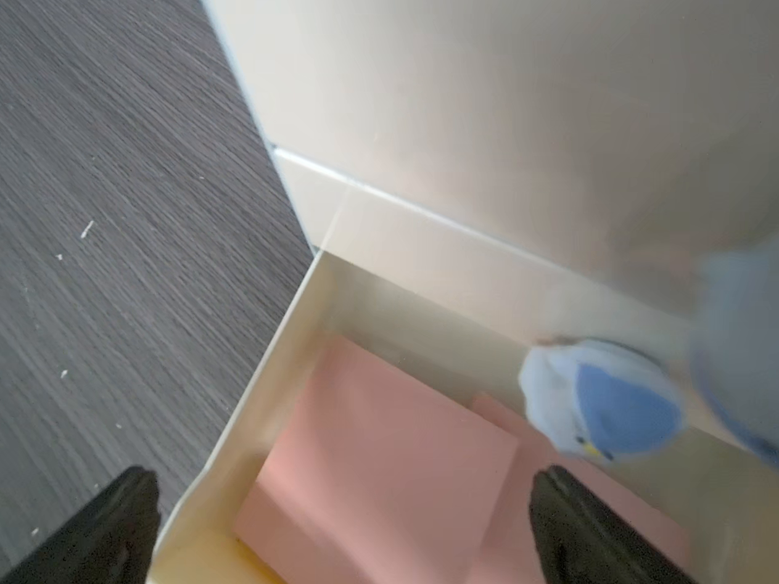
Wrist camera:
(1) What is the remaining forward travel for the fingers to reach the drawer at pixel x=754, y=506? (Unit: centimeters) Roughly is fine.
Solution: ~3 cm.
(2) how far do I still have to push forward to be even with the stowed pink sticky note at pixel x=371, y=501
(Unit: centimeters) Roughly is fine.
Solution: ~3 cm.
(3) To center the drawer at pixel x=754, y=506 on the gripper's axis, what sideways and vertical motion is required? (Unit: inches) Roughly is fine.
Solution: 5 in to the right and 2 in down.
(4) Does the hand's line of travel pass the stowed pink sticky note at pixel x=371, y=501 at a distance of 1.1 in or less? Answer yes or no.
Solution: No.
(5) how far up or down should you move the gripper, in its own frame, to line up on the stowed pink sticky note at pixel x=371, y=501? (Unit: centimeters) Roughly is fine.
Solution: 5 cm down.
